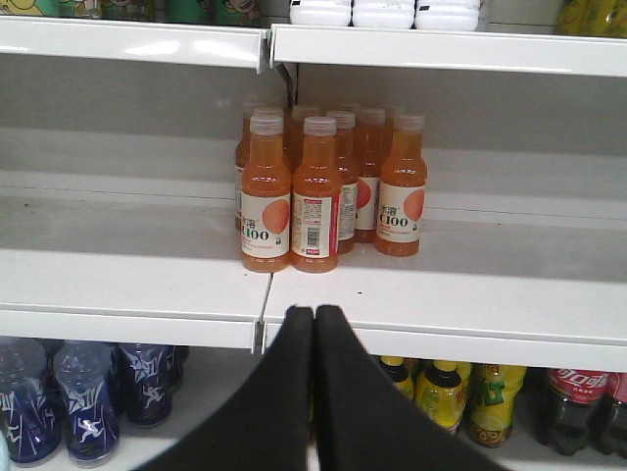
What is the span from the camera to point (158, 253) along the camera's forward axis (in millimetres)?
671

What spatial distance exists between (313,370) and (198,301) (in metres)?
0.485

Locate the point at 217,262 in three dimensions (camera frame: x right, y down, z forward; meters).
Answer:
(-0.125, 0.056, 0.655)

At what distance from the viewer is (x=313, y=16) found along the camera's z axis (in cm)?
49.2

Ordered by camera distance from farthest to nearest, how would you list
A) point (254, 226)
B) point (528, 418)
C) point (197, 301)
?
point (528, 418)
point (254, 226)
point (197, 301)

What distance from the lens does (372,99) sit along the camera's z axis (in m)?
0.785

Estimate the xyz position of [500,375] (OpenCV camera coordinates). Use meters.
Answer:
(0.273, 0.223, 0.705)

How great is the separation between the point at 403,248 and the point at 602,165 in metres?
0.382

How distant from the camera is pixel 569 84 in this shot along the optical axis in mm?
756

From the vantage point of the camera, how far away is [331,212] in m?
0.608

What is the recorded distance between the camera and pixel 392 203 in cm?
67.0

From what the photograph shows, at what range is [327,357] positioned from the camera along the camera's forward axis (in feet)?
0.300

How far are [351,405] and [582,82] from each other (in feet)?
2.718

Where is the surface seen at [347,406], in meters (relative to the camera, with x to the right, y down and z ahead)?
(0.006, 0.028, 0.075)

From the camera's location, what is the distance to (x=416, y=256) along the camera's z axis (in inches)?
27.41

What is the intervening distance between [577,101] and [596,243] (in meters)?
0.225

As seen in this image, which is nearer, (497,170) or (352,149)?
(352,149)

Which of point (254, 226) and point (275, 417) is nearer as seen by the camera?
point (275, 417)

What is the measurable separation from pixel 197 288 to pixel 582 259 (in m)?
0.548

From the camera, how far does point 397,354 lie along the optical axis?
53.0 centimetres

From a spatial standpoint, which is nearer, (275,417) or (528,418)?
(275,417)

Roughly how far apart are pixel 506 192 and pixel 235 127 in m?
0.467

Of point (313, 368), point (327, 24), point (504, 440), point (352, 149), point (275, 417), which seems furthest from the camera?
point (504, 440)
